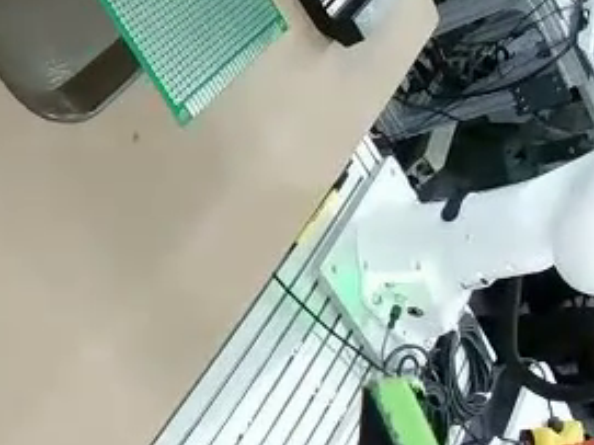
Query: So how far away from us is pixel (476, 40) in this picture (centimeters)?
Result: 210.7cm
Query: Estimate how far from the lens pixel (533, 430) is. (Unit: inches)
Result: 49.2in
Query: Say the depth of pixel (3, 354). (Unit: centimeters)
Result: 52.3cm
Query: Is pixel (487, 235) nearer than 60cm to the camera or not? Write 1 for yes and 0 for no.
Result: 0
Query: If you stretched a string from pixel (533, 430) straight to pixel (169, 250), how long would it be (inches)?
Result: 33.2in
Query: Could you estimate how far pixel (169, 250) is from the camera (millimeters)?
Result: 653mm
